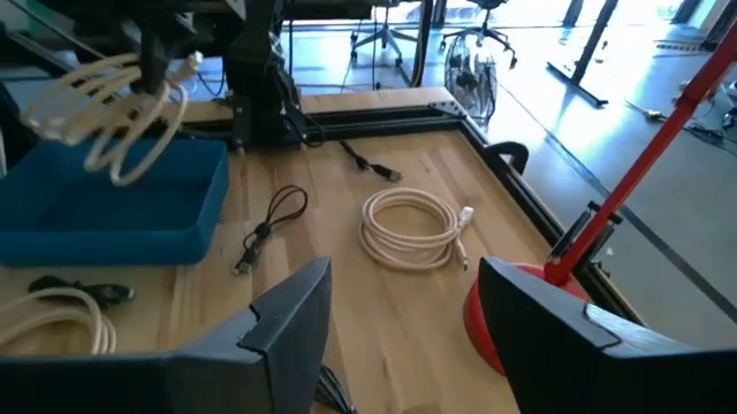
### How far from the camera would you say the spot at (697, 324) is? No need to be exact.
1.5 meters

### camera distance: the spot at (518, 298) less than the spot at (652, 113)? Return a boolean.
true

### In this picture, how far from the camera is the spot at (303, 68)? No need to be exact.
2.9 meters

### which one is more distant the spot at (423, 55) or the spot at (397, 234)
the spot at (423, 55)

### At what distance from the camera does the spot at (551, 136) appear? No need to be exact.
2.4 meters

